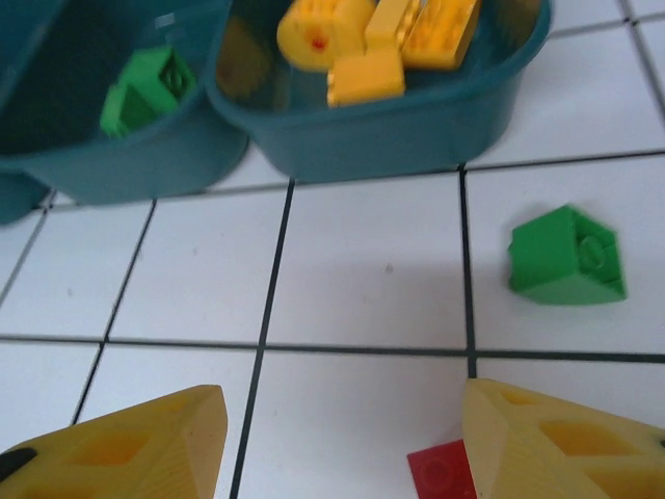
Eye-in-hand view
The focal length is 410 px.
Q: Gripper-frame vertical error to the green brick located at (x=566, y=259)?
A: up by 0.002 m
Q: In the left-right direction, how far is the red brick located at (x=442, y=473) from the fingers?
A: right by 0.031 m
Q: From the wrist camera view, how far is the yellow legos located at (x=360, y=45) from the fingertips?
A: 0.231 m
Q: Left or right: which way must the jaws travel to line up with the green brick located at (x=566, y=259)?
A: right
Q: Would the red brick located at (x=442, y=473) remain out ahead of the end effector after it moves 0.03 m forward?
A: no
Q: vertical gripper-frame offset to the red brick located at (x=442, y=473)?
A: down by 0.043 m
Q: What advance is still needed to bring the fingertips level with the green brick located at (x=566, y=259)?
A: 0.069 m
